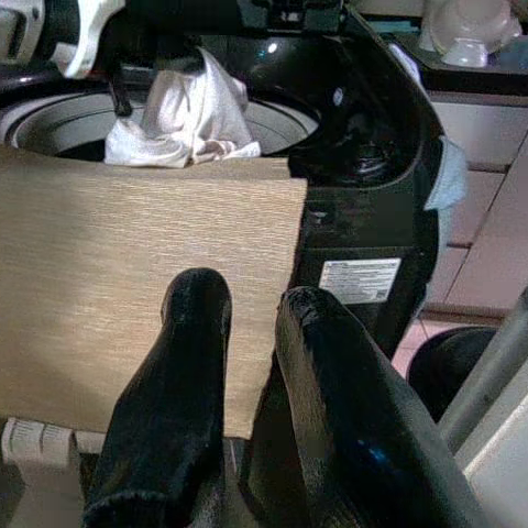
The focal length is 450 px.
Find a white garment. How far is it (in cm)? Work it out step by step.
Pixel: (187, 116)
Opposite edges: (168, 53), (184, 167)
Size in pixels = √((184 - 168)² + (167 - 53)²) = 115 px
Actual size ≈ 9.6 cm
Distance from the camera = focal length · actual size / size in pixels = 450 · 9.6 / 115 = 37.6 cm
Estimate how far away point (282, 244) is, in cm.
32.7
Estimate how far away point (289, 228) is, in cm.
32.2
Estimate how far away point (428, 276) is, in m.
0.406
